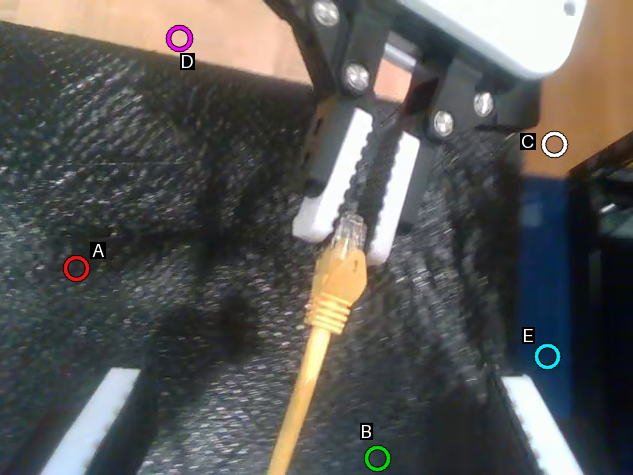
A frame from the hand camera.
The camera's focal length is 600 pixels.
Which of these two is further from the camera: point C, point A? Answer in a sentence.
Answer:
Point C is farther.
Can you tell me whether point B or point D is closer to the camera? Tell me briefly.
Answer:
Closer: point B
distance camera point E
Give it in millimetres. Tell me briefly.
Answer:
567 mm.
